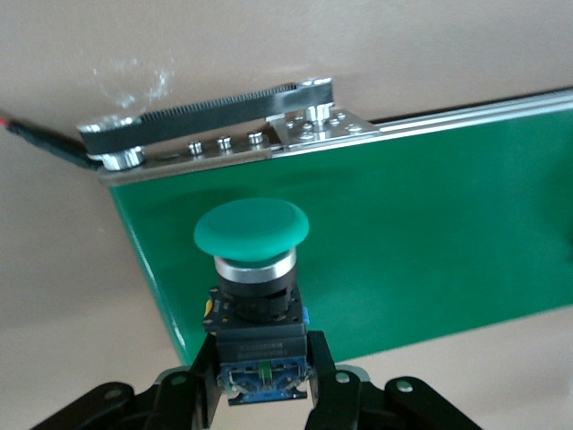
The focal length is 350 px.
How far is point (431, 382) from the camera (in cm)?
38.1
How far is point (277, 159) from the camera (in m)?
0.17
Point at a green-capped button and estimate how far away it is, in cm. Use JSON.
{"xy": [249, 230], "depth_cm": 11.6}
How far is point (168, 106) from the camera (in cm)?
21.0
